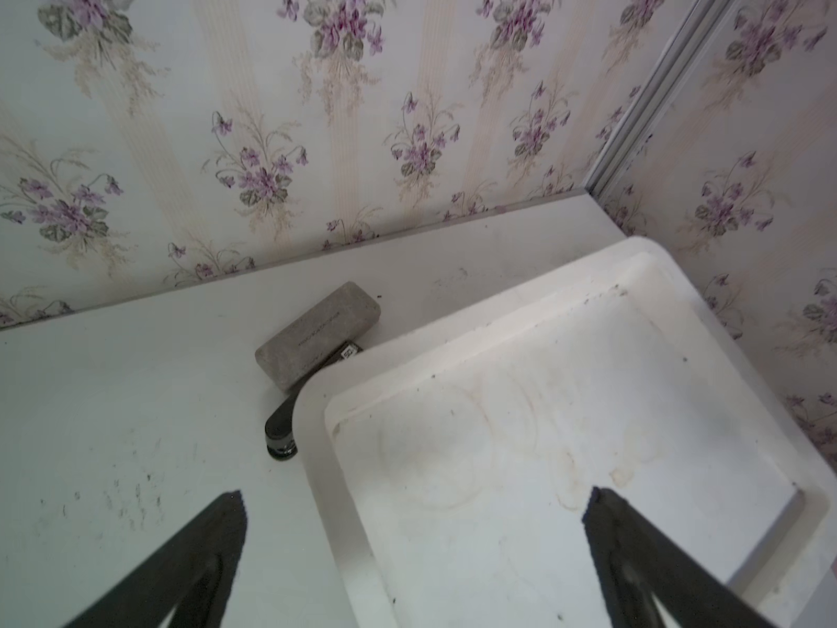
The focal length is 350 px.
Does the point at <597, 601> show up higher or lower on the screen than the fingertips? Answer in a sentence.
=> The point at <597, 601> is lower in the photo.
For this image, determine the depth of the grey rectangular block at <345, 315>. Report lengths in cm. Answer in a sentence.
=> It's about 47.3 cm away.
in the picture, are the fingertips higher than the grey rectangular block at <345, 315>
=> No.
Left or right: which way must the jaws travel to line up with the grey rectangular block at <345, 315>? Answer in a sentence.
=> The answer is left.
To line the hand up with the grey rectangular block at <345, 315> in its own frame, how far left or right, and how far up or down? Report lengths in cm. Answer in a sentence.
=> Go 9.7 cm to the left and 13.1 cm down.
